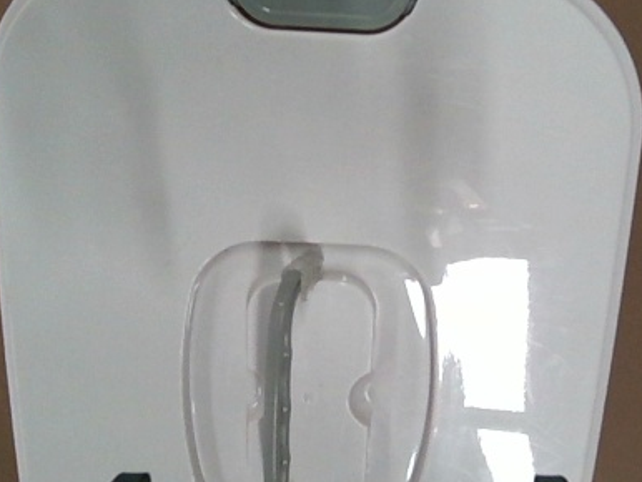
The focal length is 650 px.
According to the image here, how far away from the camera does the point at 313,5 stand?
21.6cm

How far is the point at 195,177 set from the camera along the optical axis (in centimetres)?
23.7

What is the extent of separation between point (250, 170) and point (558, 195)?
0.364 feet

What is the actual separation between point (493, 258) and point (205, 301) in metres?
0.110

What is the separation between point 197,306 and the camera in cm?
25.1

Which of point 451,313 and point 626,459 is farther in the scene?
point 626,459

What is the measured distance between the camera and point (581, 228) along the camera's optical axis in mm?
229

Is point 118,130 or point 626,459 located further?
point 626,459

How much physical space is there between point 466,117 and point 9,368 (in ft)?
0.656

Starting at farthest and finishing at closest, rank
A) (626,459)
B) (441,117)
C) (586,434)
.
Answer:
1. (626,459)
2. (586,434)
3. (441,117)

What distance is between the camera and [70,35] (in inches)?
8.96

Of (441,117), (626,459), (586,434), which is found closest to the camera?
(441,117)

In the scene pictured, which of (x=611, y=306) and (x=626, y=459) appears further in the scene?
(x=626, y=459)

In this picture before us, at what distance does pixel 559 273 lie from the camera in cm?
23.3

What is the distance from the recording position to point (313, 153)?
0.231 m

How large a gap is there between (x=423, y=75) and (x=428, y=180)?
3.6 cm

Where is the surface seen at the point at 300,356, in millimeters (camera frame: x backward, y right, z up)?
(-250, -8, -45)

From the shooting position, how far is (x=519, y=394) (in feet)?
0.806

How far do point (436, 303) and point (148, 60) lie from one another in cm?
13.3

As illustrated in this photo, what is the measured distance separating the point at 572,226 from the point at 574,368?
0.057m

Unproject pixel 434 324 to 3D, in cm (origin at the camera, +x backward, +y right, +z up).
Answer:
(-24.3, 4.4, -3.2)

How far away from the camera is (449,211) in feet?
0.759

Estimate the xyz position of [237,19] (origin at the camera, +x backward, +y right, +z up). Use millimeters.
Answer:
(-221, -27, 74)
